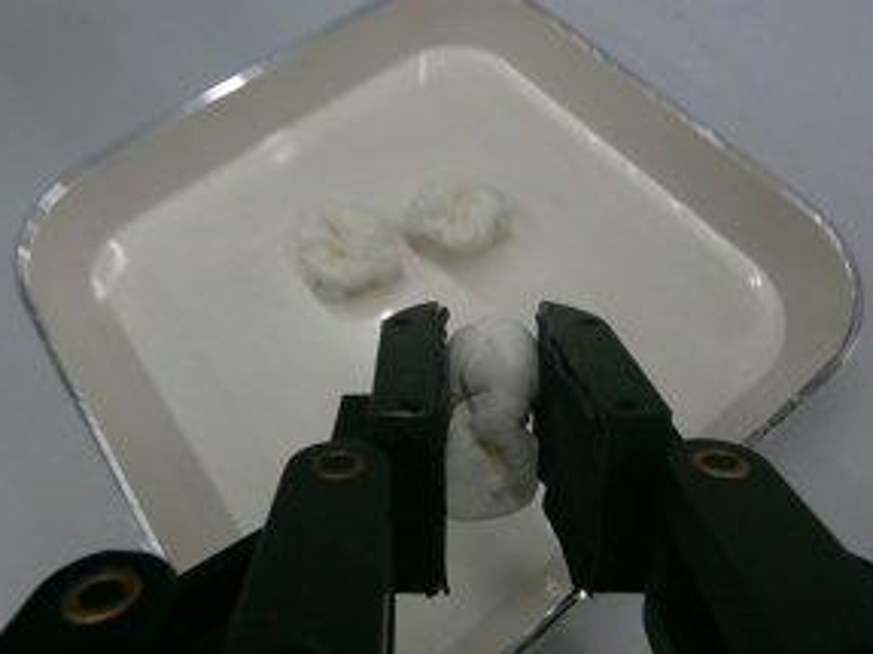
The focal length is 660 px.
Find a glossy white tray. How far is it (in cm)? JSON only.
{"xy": [445, 86], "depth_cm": 19.4}
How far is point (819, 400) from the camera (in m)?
0.14
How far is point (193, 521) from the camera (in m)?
0.14
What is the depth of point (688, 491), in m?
0.06
